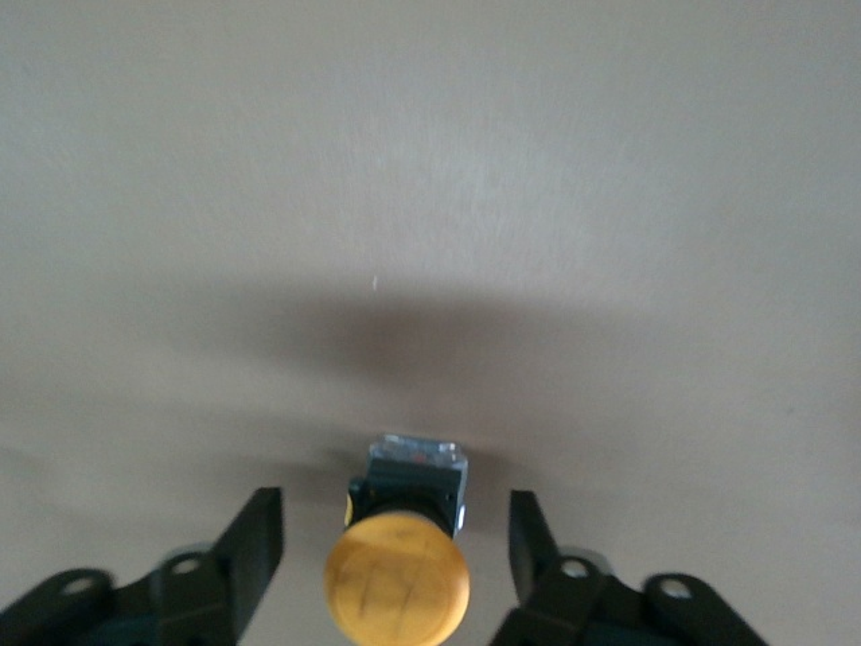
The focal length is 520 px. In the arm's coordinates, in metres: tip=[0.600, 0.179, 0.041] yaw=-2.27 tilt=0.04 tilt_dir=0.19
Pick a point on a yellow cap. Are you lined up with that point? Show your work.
Yellow cap: pixel (396, 572)
Spot straight below the gripper: (399, 514)
Error right in the image ≈ 0.002 m
Error up in the image ≈ -0.001 m
Image right, in the arm's axes = (cos(yaw), sin(yaw)) = (cos(-2.27), sin(-2.27)) = (-0.644, -0.765)
Image up, in the arm's axes = (-sin(yaw), cos(yaw)) = (0.765, -0.644)
Move = error right × image right + error up × image up = 0.002 × (-0.644, -0.765) + (-0.001) × (0.765, -0.644) = (-0.002, -0.001) m
Goal = tip + move = (0.600, 0.179) + (-0.002, -0.001) = (0.598, 0.178) m
Distance to move = √((-0.002)² + (-0.001)²) = 0.002 m
Lined up (within 0.02 m)? 0.002 < 0.02, so yes
